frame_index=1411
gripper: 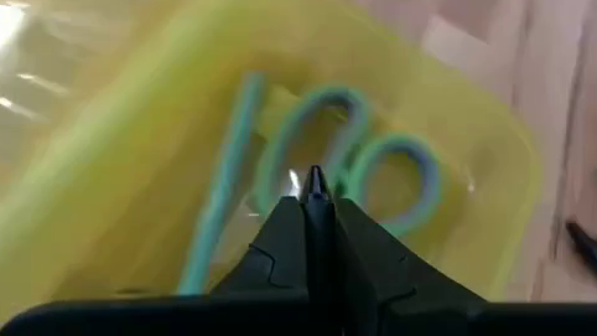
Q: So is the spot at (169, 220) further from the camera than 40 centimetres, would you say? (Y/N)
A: N.
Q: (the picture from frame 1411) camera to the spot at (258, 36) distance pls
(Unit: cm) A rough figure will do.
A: Its depth is about 18 centimetres.
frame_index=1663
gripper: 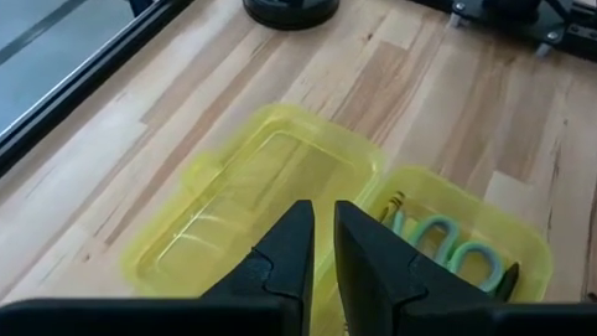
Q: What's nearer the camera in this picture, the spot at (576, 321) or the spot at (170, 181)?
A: The spot at (576, 321) sits closer.
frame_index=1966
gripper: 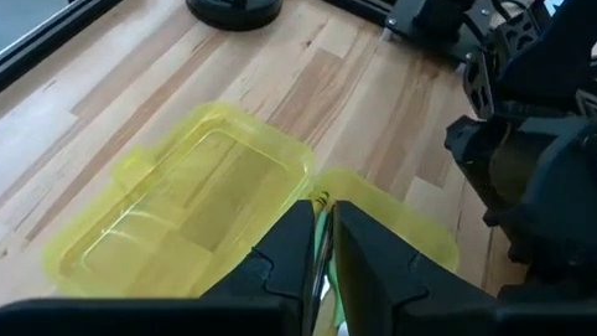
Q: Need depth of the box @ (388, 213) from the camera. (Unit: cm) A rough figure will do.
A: Around 39 centimetres.
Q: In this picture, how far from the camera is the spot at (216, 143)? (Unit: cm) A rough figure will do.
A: Somewhere near 40 centimetres.
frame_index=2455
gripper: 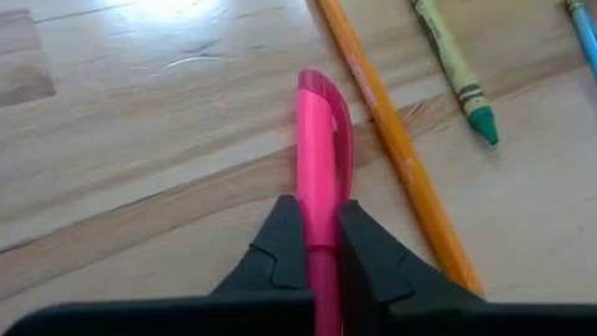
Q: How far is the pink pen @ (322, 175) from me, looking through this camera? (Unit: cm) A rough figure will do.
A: Roughly 10 centimetres from the viewpoint.
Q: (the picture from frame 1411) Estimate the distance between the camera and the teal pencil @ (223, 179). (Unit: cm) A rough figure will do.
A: It's about 16 centimetres away.
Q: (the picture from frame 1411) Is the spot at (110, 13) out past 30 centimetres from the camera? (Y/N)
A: N.
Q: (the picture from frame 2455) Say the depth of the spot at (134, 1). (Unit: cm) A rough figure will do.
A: Somewhere near 13 centimetres.
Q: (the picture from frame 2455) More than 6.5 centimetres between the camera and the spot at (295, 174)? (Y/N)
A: Y.
